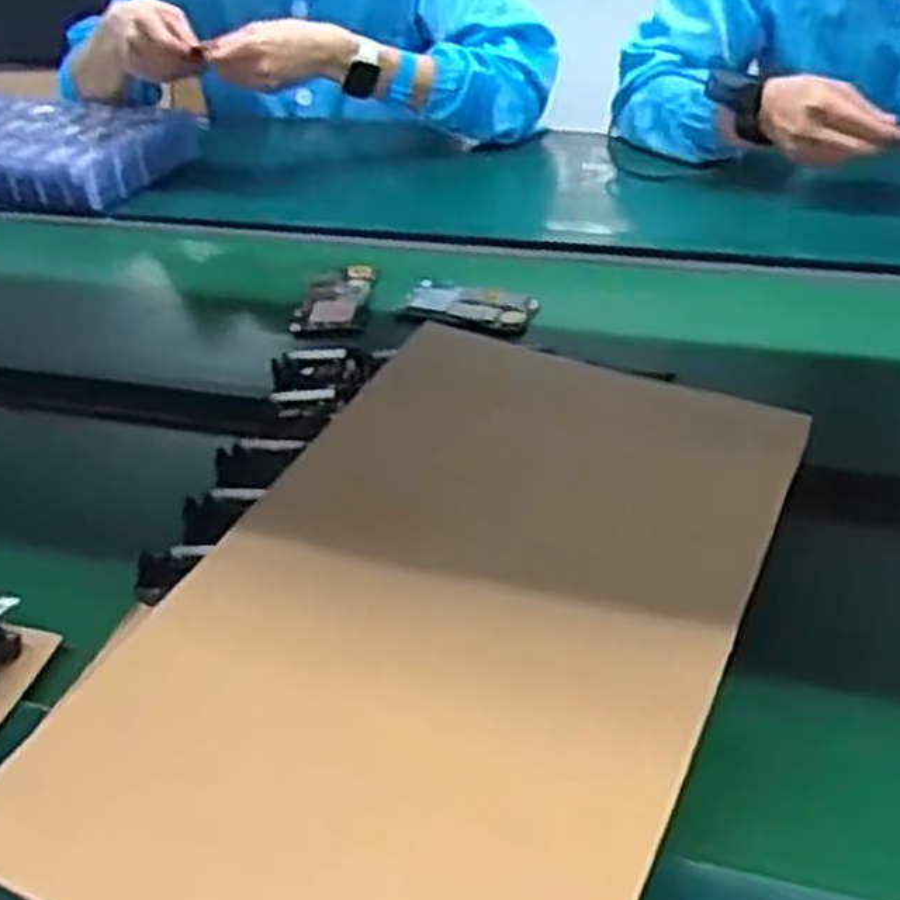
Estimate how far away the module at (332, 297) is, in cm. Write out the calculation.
Endpoints: (291, 333), (374, 269)
Physical size ≈ 9.7 cm
Size in the image = √((374 − 291)² + (333 − 269)²) = 105 px
Focal length ≈ 1100 px
Distance from the camera = focal length × physical size / size in the image = 1100 × 9.7 / 105 = 101.6 cm
